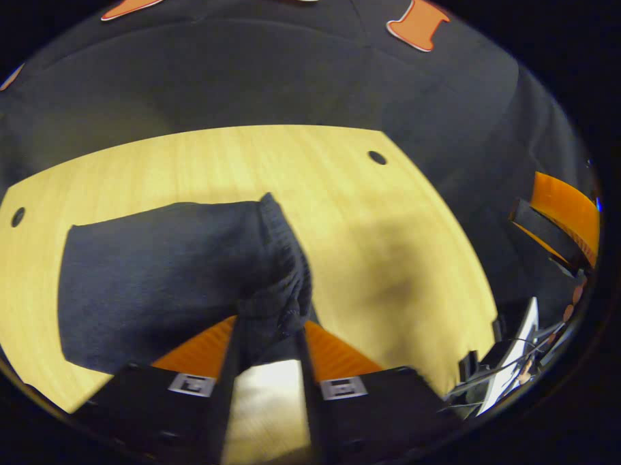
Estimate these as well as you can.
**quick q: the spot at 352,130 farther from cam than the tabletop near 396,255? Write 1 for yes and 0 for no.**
1

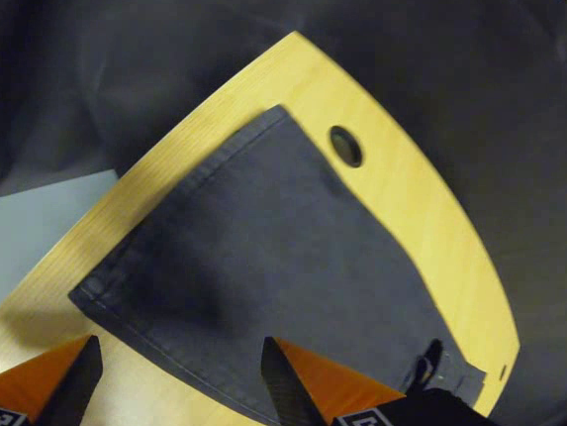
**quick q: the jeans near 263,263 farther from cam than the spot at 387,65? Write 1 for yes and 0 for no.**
0

